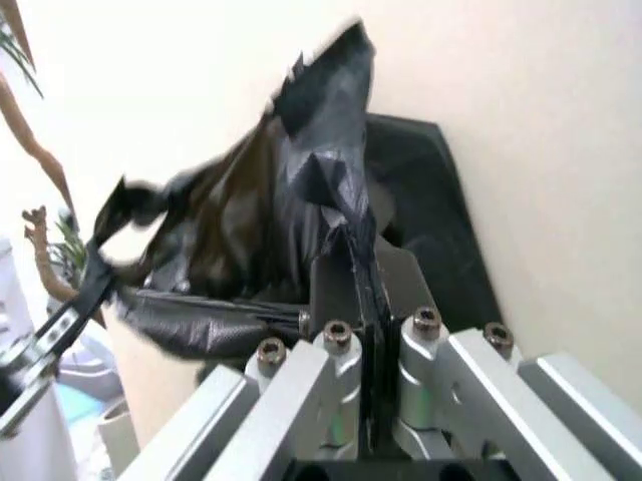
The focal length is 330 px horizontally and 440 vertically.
<question>Find the depth of point (609, 26).
(A) 6 in
(B) 13 in</question>
<answer>B</answer>
<question>Find the depth of point (420, 208).
(A) 31 in
(B) 126 in
(C) 15 in
(D) 62 in</question>
<answer>C</answer>
<question>Find the depth of point (424, 38).
(A) 15 in
(B) 11 in
(C) 33 in
(D) 23 in</question>
<answer>A</answer>
<question>Find the depth of point (564, 216).
(A) 14 in
(B) 8 in
(C) 3 in
(D) 4 in</question>
<answer>A</answer>
<question>Find the depth of point (210, 53).
(A) 59 in
(B) 35 in
(C) 12 in
(D) 20 in</question>
<answer>D</answer>
<question>Find the depth of point (36, 426).
(A) 40 in
(B) 28 in</question>
<answer>A</answer>
<question>What's the camera's distance to point (459, 179)?
(A) 34 in
(B) 15 in
(C) 10 in
(D) 23 in</question>
<answer>B</answer>
